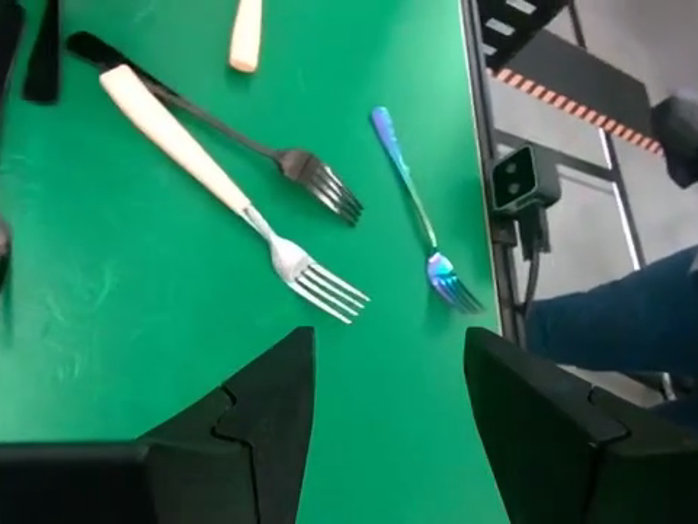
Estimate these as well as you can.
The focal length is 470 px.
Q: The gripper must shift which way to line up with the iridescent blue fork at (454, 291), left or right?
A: right
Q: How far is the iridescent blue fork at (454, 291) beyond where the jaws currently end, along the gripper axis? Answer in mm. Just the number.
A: 212
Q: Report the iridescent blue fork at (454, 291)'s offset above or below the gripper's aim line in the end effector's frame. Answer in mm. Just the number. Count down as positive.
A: 75
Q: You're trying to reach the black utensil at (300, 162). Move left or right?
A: left
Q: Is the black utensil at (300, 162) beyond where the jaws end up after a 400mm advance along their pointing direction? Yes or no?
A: no
